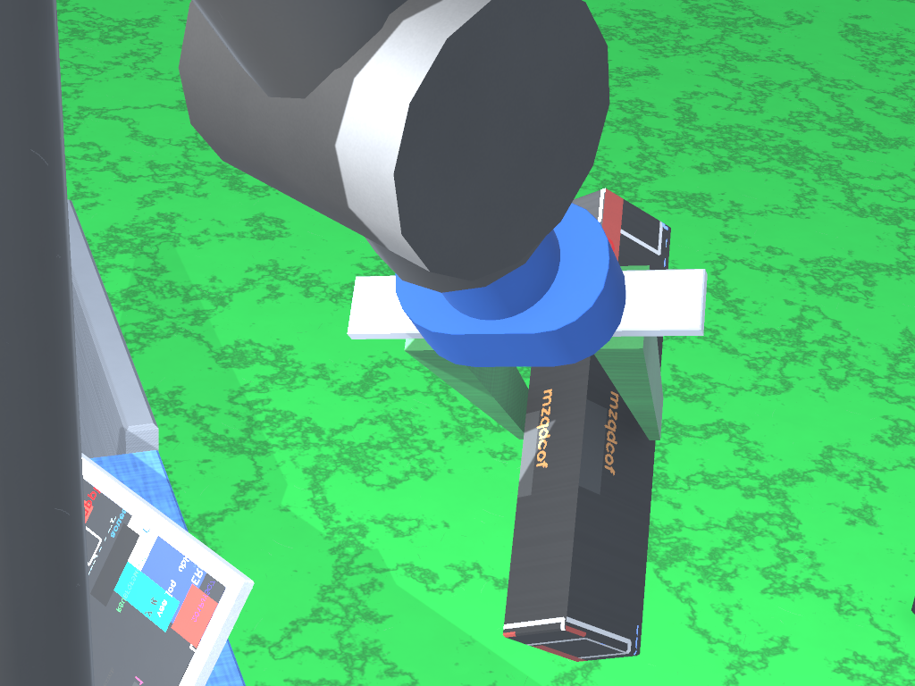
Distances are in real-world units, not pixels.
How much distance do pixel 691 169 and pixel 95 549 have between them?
2.830 meters

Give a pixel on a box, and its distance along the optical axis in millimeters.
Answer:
(585,488), 672 millimeters

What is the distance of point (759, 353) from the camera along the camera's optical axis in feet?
9.590

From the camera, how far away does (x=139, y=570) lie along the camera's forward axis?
89.7 cm

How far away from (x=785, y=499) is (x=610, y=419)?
1898 millimetres

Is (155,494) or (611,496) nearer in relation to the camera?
(611,496)

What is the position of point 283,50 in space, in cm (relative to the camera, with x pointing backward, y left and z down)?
(-43.4, 4.5, -7.5)

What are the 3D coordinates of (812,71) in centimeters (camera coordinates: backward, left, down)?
(-422.9, -89.1, -68.1)

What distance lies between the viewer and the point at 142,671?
0.881m

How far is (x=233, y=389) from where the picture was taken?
2.680 meters

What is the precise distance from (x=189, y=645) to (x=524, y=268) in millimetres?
399

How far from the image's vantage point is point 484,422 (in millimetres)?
2653

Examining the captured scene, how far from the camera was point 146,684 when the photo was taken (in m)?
0.878

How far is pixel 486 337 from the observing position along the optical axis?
574 mm

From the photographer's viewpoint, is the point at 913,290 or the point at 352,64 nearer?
the point at 352,64

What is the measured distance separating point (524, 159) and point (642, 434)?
26.4cm

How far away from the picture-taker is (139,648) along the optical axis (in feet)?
2.904
